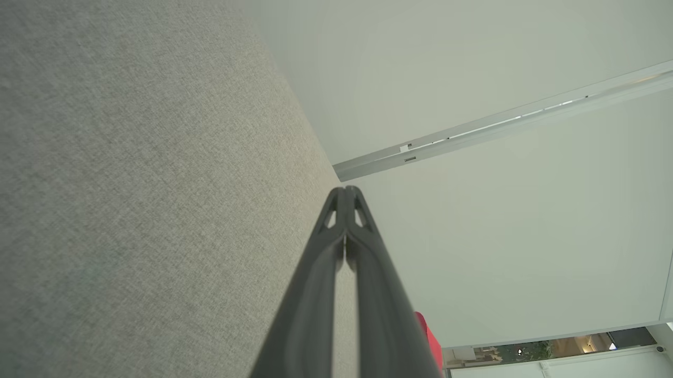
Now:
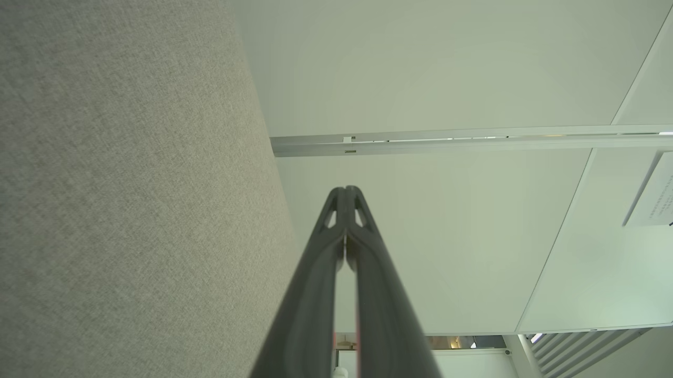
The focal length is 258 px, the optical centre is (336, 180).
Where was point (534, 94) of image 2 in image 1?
[601, 44]
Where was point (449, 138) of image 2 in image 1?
[514, 118]
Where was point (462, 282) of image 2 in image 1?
[577, 272]
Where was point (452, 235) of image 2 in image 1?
[550, 221]
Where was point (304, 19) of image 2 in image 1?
[338, 52]
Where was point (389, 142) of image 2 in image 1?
[449, 139]
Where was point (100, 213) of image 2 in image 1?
[226, 253]
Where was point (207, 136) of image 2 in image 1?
[285, 177]
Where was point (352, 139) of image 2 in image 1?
[409, 147]
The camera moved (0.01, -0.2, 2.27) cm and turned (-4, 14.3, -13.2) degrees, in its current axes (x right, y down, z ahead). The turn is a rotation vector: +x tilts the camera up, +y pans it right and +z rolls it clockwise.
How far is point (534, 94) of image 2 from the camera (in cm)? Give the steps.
Match in image 1: (601, 44)
Lens distortion: too large to triangulate
Depth: about 61.7 cm
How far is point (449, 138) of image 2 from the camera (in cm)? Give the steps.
Match in image 1: (514, 118)
Lens distortion: small
Without the rotation = (514, 118) rotated by (4, -14.3, 13.2) degrees = (443, 139)
Parallax in x = 443 - 449 = -6 px, too small to triangulate
Depth: about 70.1 cm
